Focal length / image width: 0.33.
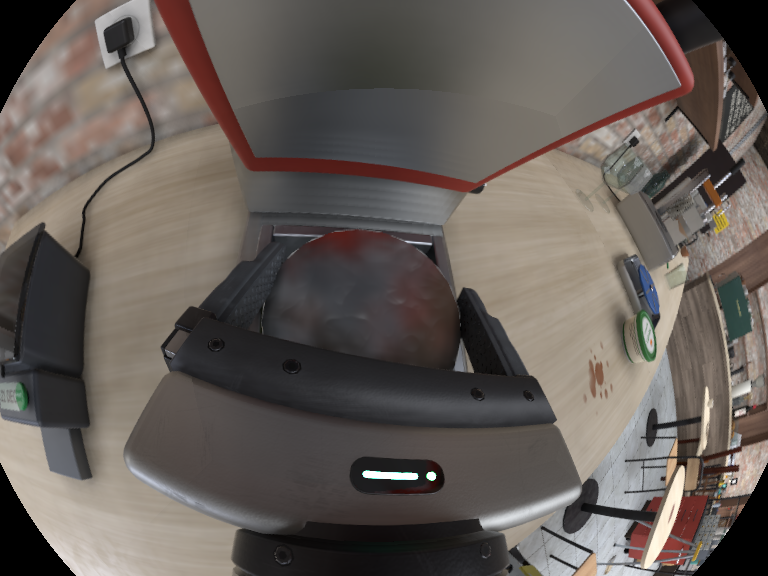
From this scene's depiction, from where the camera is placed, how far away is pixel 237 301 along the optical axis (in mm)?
87

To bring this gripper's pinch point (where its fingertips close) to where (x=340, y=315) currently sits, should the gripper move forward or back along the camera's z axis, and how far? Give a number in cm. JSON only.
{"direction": "back", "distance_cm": 2.0}

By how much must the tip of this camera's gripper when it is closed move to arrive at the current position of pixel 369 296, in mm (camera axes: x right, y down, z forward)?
(-2, 10, -12)

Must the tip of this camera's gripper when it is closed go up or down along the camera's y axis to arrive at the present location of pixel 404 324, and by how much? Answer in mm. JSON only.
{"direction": "down", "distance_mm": 25}

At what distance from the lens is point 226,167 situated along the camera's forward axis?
9.73 inches

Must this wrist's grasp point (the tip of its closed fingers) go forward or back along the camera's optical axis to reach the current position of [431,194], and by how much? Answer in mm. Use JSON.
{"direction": "forward", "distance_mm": 55}

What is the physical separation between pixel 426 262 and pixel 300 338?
89mm

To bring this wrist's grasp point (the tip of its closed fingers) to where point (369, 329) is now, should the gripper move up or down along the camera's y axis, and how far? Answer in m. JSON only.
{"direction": "down", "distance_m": 0.027}

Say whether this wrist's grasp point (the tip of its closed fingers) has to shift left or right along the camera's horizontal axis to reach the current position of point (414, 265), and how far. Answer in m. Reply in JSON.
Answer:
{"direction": "right", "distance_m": 0.025}

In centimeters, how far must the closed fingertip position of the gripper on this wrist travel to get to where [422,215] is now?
11.3

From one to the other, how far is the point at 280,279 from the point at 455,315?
0.340 feet

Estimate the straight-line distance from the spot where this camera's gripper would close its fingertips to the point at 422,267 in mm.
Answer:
31

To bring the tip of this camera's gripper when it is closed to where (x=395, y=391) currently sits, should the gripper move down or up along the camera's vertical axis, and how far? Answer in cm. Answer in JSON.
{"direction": "down", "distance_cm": 3.1}

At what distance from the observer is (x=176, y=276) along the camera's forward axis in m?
0.186

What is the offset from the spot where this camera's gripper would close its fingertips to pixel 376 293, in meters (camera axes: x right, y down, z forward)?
(0.002, 0.008, -0.010)

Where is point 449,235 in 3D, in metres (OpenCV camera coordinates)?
(0.075, -0.060, 0.281)

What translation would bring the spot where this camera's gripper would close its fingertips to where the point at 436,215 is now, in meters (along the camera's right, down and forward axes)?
(0.057, -0.065, 0.084)

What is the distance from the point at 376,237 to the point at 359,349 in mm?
70

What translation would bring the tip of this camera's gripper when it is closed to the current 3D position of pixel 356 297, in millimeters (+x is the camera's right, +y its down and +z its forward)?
(-9, 10, -14)

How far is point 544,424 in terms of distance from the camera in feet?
0.191
